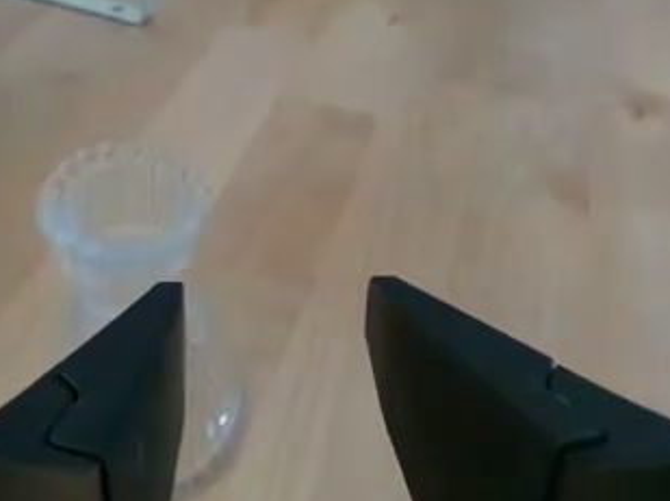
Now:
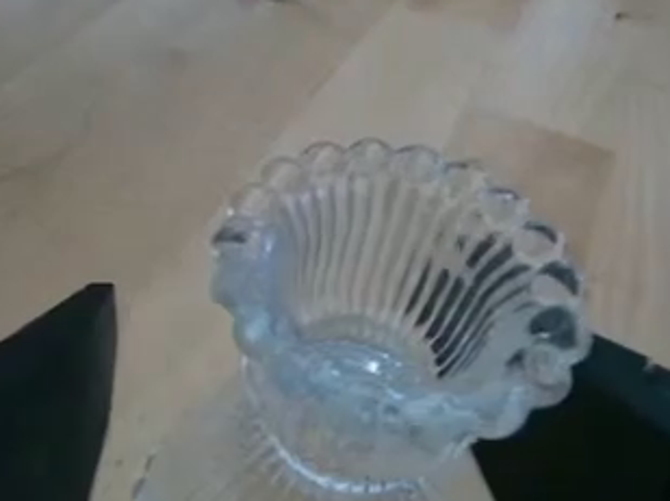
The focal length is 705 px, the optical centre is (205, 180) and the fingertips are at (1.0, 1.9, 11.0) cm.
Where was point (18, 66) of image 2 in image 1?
out of view
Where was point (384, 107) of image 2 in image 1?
[221, 103]
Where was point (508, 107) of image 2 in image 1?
[310, 95]
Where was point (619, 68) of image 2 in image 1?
[388, 58]
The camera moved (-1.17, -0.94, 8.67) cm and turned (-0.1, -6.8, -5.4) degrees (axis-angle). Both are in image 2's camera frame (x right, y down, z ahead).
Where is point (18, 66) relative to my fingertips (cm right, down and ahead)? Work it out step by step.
Match in image 1: out of view, so can't triangulate
Estimated depth ~ 25.2 cm
Right of the camera = (x - centre x) * depth / focal length = (18 - 205) * 25.2 / 705 = -6.7 cm
Down from the camera = (y - centre y) * depth / focal length = (66 - 180) * 25.2 / 705 = -4.1 cm
Offset = (right, down, depth) - fingertips = (-6.7, -4.1, 25.2) - (1.0, 1.9, 11.0) = (-7.7, -6.0, 14.2) cm
Between the fingers? no
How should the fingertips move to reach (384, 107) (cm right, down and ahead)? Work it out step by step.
Match in image 1: (221, 103)
Lens distortion: small
With the camera's turn undone = (221, 103) rotated by (0.1, 6.8, 5.4) degrees = (313, 107)
Disparity in x = 313 - 384 = -71 px
Pixels from centre = 313 - 205 = 108 px
Depth = (focal length * move right - pixels from centre * move ahead) / disparity = (705 * (-1.17) - 108 * 8.67) / (-71) = (-824.85 - 936.36) / (-71) = -1761.21 / (-71) = 24.8 cm
Right of the camera = (x - centre x) * depth / focal length = (384 - 205) * 24.8 / 705 = 6.3 cm
Down from the camera = (y - centre y) * depth / focal length = (107 - 180) * 24.8 / 705 = -2.6 cm
Offset = (right, down, depth) - fingertips = (6.3, -2.6, 24.8) - (1.0, 1.9, 11.0) = (5.3, -4.5, 13.8) cm
Between the fingers? no
